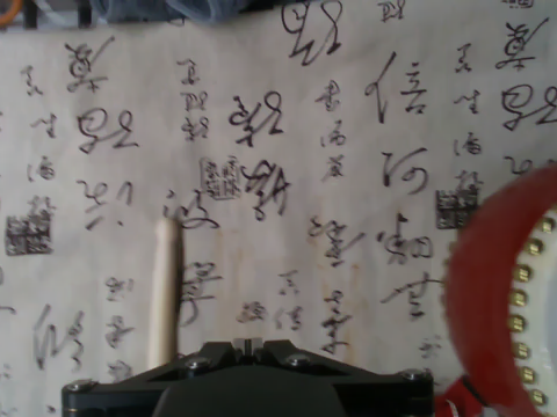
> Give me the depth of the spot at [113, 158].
about 36.7 centimetres
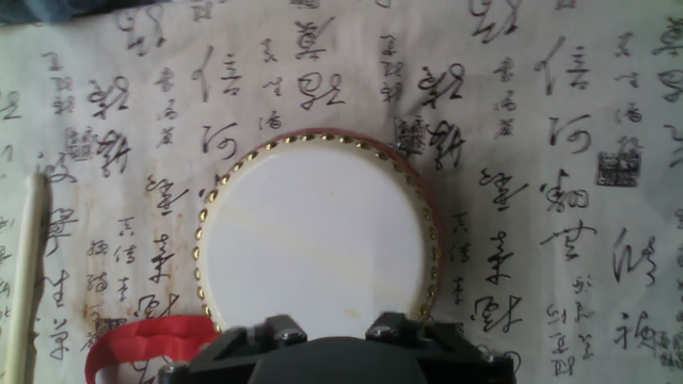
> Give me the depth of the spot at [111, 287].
about 44.2 centimetres
